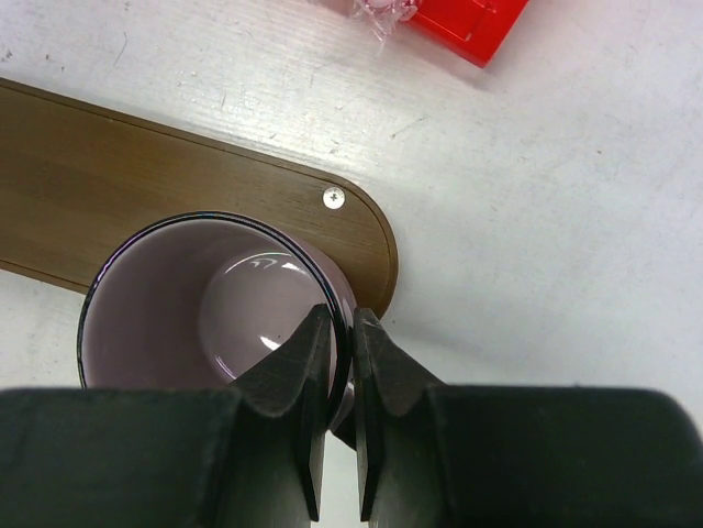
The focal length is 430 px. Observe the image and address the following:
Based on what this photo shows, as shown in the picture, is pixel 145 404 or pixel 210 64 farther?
pixel 210 64

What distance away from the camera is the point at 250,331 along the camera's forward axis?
0.690ft

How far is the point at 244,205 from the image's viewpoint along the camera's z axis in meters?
0.229

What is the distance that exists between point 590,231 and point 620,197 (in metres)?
0.026

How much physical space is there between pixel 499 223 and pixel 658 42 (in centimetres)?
13.5

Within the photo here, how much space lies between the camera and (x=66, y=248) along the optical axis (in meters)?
0.233

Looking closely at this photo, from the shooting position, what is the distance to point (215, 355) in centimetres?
21.0

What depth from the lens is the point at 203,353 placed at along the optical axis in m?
0.205

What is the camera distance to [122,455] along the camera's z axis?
3.0cm

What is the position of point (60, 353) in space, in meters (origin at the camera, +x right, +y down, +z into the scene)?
(-0.178, 0.056, 0.264)

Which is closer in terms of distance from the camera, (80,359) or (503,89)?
(80,359)

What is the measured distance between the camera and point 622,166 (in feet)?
0.810

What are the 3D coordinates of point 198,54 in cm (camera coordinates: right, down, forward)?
(-8.9, -12.2, 25.2)

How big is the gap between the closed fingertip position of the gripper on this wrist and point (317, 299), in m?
0.057

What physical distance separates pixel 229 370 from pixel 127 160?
4.89 inches

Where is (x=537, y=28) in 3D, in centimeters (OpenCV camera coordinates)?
(10.8, -13.4, 24.5)

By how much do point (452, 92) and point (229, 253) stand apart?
15.6 centimetres

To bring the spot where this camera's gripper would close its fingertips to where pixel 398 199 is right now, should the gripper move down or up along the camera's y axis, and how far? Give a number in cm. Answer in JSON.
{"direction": "up", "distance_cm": 5.5}

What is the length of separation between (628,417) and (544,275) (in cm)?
23.8

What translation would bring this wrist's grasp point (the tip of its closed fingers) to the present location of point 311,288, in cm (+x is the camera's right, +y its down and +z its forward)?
(-1.5, -0.6, 5.7)

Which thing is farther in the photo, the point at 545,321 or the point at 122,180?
the point at 545,321

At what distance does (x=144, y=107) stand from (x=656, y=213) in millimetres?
306

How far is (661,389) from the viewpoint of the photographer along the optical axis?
0.828 feet

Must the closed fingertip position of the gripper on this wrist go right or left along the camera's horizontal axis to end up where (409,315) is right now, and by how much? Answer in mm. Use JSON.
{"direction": "right", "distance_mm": 38}

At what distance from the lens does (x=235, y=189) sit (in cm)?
22.8

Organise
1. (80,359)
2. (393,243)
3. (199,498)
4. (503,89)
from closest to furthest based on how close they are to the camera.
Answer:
(199,498), (80,359), (393,243), (503,89)

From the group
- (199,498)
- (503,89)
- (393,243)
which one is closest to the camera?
(199,498)
